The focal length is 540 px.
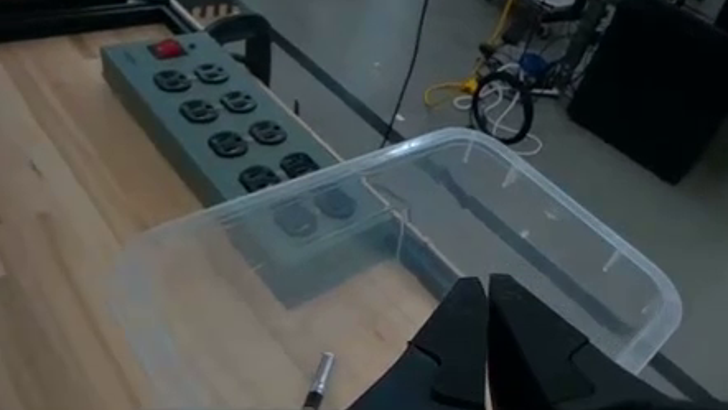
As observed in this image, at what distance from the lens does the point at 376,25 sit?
2.685 m

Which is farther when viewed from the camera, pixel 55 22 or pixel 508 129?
pixel 508 129

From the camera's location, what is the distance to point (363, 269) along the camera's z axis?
45.5 cm

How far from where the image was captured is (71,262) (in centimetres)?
41.5

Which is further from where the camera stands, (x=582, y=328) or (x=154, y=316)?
(x=582, y=328)

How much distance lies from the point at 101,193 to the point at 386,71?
78.93 inches

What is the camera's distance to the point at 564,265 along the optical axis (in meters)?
0.340

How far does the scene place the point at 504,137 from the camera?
6.898ft

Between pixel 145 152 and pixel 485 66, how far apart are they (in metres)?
2.002

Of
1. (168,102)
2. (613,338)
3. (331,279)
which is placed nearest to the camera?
(613,338)

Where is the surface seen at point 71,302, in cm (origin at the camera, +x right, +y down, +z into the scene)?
(-20.0, 6.7, 39.2)

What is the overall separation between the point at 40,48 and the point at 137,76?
0.161m

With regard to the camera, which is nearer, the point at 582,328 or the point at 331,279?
the point at 582,328

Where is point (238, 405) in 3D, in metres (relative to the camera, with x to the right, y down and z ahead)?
(-0.080, 0.130, 0.357)

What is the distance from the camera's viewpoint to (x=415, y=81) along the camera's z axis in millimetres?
2346

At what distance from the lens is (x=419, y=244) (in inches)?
16.86

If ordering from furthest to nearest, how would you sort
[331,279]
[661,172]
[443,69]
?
[443,69] > [661,172] > [331,279]

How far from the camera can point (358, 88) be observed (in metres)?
2.232

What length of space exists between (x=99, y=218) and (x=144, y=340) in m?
0.263

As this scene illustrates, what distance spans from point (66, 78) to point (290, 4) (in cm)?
227.7

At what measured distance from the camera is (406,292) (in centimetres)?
44.6

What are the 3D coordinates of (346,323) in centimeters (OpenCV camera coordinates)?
(-1.2, 9.1, 41.6)

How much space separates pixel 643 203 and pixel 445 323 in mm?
2197
